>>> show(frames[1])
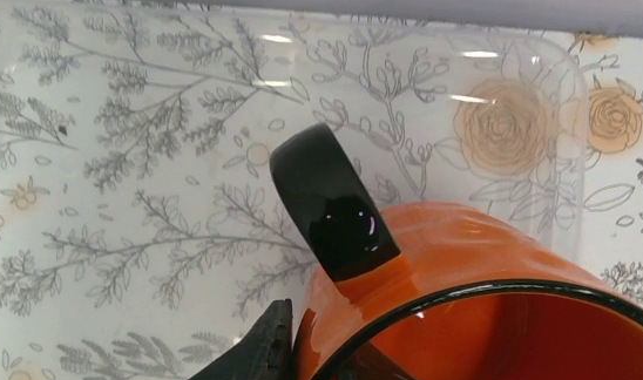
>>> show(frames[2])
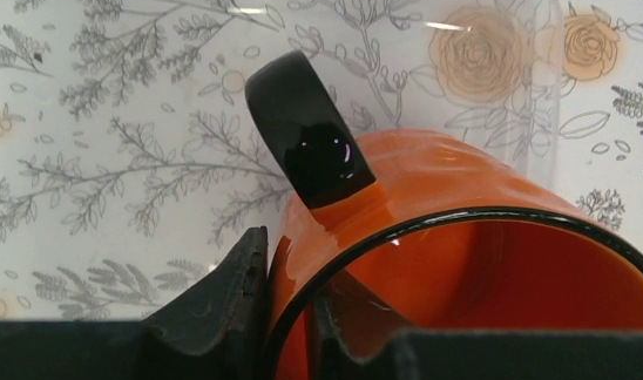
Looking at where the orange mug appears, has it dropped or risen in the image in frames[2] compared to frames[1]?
Risen.

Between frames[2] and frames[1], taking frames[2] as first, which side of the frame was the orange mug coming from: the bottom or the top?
The top.

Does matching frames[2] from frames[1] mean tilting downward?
Yes.

